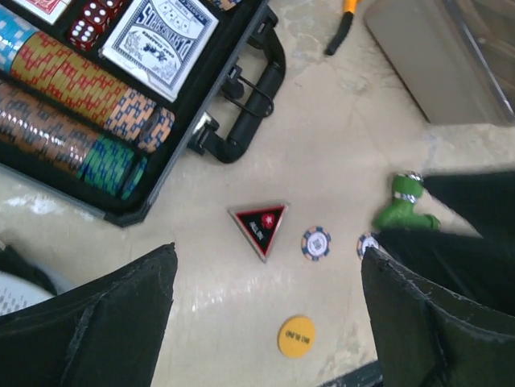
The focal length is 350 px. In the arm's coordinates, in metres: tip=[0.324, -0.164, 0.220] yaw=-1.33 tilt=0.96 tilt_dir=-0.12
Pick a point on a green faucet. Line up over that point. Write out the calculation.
Green faucet: at (399, 217)
Where the gripper would land: (179, 226)
Offset right in the image ≈ 0.269 m
Offset up in the image ≈ 0.006 m
Image right, in the arm's axes = (cos(yaw), sin(yaw)) = (cos(-1.33), sin(-1.33)) = (0.238, -0.971)
Image up, in the arm's axes = (-sin(yaw), cos(yaw)) = (0.971, 0.238)
Move = offset right × image right + offset up × image up = 0.269 × (0.238, -0.971) + 0.006 × (0.971, 0.238) = (0.070, -0.260) m
New position = tip + move = (0.324, -0.164) + (0.070, -0.260) = (0.394, -0.424) m
Length of the move = √(0.070² + (-0.260)²) = 0.269 m
Lined up before the move (within 0.02 m)? 0.269 ≥ 0.02, so no
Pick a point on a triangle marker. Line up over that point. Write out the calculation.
Triangle marker: at (257, 218)
Where the gripper would land: (179, 226)
Offset right in the image ≈ 0.079 m
Offset up in the image ≈ 0.007 m
Image right, in the arm's axes = (cos(yaw), sin(yaw)) = (cos(-1.33), sin(-1.33)) = (0.238, -0.971)
Image up, in the arm's axes = (-sin(yaw), cos(yaw)) = (0.971, 0.238)
Move = offset right × image right + offset up × image up = 0.079 × (0.238, -0.971) + 0.007 × (0.971, 0.238) = (0.026, -0.075) m
New position = tip + move = (0.324, -0.164) + (0.026, -0.075) = (0.350, -0.239) m
Length of the move = √(0.026² + (-0.075)²) = 0.079 m
Lined up before the move (within 0.02 m)? 0.079 ≥ 0.02, so no
